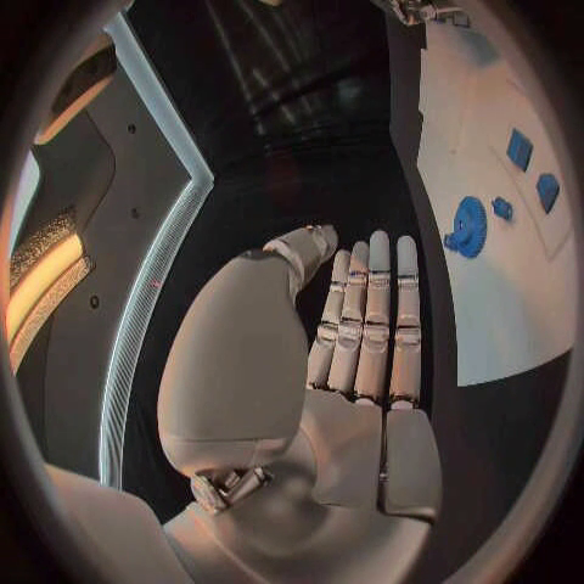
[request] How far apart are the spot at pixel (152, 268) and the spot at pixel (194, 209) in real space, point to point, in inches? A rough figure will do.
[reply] 25 inches
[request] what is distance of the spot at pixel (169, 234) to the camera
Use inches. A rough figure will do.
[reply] 51 inches
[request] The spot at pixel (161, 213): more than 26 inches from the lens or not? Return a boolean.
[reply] True
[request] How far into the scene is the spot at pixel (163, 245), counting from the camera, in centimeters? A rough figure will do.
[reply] 125 centimeters
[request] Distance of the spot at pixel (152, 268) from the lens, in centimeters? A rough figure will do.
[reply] 119 centimeters
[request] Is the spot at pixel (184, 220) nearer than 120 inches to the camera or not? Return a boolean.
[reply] True
